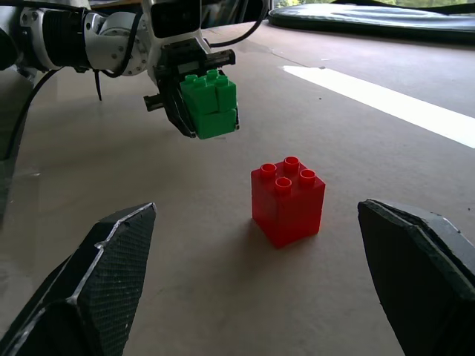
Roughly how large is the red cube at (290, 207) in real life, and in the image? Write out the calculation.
True span ≈ 4.8 cm
Opposite edges: (274, 165), (303, 237)
Apparent span = sqrt((303 - 274)^2 + (237 - 165)^2) = 78 px
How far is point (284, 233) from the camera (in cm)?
16.8
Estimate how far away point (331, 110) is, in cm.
31.8
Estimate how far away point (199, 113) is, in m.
0.22
